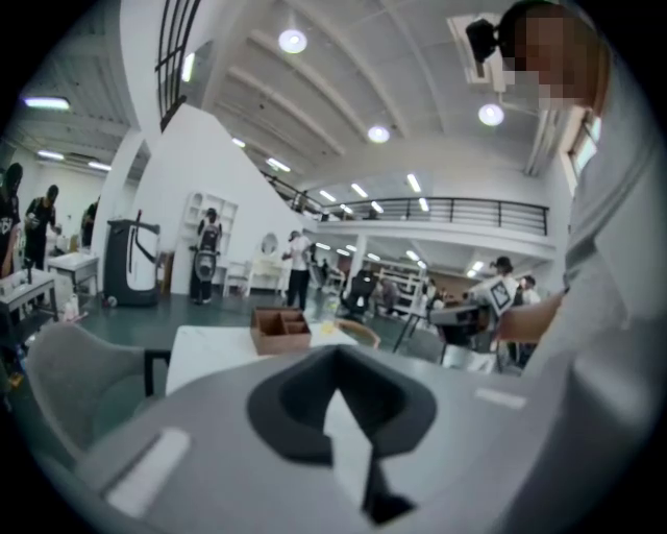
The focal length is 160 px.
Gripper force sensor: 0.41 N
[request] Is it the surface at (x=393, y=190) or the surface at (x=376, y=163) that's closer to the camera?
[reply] the surface at (x=376, y=163)
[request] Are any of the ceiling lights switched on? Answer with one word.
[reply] Yes
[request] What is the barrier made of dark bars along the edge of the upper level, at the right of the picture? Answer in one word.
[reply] Railing
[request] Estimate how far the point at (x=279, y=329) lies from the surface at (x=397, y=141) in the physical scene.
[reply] 6.76 m
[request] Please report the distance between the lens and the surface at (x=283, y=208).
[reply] 3.87 m
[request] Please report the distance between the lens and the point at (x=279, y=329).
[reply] 0.55 m
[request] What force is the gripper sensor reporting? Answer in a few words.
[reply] 0.41 N
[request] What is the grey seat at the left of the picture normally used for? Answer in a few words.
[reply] Sitting on
